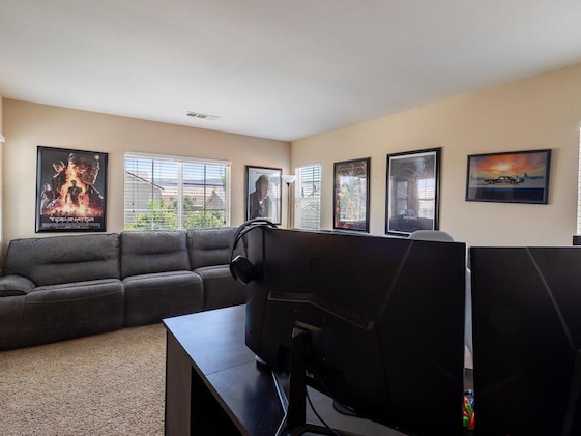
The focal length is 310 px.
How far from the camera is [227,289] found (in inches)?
159

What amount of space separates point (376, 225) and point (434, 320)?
369cm

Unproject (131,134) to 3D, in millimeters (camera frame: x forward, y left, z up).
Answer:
(4322, 2161, 1139)

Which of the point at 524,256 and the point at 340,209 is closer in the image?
the point at 524,256

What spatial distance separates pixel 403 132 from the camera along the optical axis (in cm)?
381

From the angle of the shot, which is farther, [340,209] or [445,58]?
[340,209]

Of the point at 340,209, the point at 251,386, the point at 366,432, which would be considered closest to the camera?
the point at 366,432

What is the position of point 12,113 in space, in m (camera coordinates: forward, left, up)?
(3.62, 3.13, 1.18)

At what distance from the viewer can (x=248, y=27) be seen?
6.85 feet

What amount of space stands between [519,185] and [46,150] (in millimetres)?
5049

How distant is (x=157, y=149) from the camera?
4.53m

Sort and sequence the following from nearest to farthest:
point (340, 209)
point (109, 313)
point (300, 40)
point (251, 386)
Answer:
1. point (251, 386)
2. point (300, 40)
3. point (109, 313)
4. point (340, 209)

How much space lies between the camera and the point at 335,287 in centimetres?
74

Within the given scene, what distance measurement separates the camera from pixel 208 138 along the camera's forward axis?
4.95 meters

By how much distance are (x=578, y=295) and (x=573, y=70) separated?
2895 millimetres

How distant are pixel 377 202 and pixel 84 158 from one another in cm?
377

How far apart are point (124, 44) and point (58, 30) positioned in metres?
0.40

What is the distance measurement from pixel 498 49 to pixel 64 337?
4504 mm

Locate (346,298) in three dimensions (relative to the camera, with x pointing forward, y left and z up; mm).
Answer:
(716, -128, -184)

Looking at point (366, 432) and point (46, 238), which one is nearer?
point (366, 432)

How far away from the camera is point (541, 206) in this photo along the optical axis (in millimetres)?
2631

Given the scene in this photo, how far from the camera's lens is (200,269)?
4254 millimetres

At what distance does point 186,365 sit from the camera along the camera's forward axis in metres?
1.23
